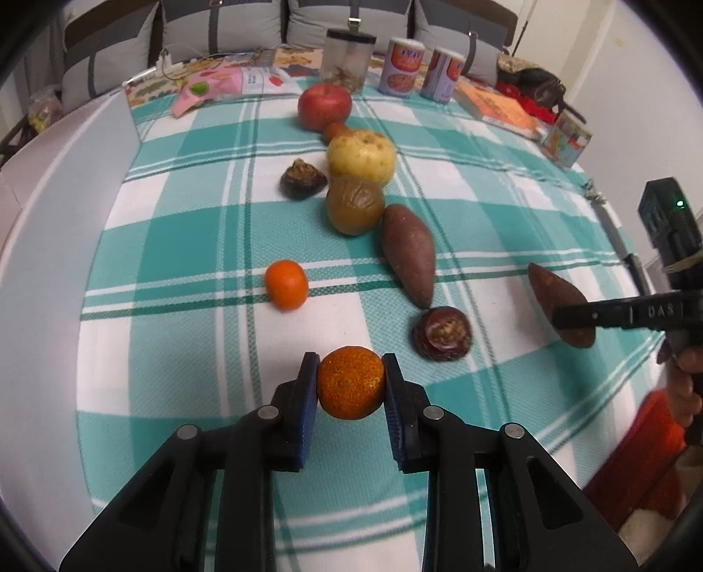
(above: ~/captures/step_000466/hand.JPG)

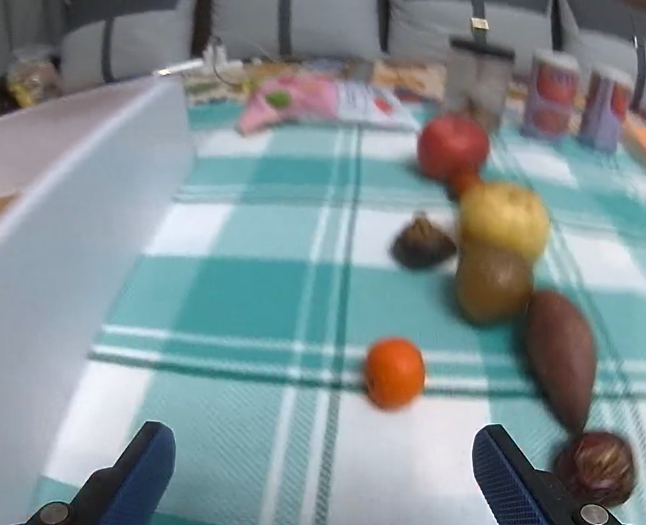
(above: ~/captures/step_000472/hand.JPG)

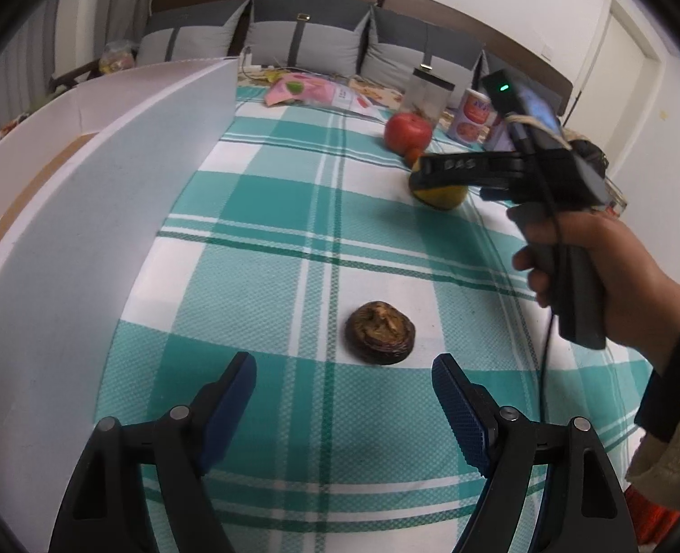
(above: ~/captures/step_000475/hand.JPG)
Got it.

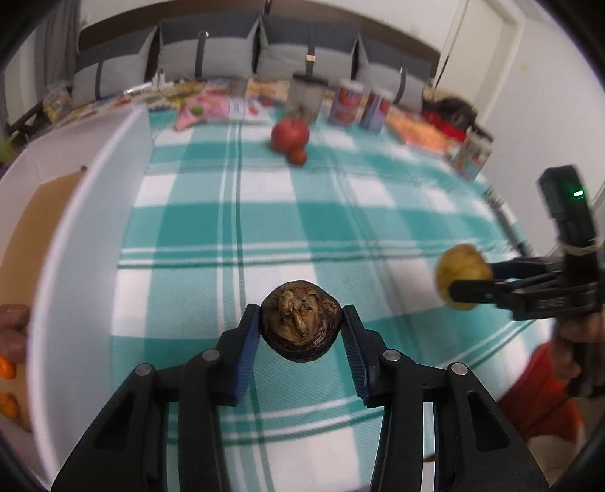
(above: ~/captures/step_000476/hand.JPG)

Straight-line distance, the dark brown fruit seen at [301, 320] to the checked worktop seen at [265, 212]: 214 mm.
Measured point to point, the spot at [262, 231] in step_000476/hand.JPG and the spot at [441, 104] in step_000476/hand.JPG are 1555 mm apart.
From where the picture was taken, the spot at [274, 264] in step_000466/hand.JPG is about 168 mm away.
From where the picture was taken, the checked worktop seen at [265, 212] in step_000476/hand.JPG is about 294 mm away.
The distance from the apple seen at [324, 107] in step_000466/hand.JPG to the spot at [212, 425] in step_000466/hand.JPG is 326 mm.
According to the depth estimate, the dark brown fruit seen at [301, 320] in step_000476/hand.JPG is 100 mm from the camera.
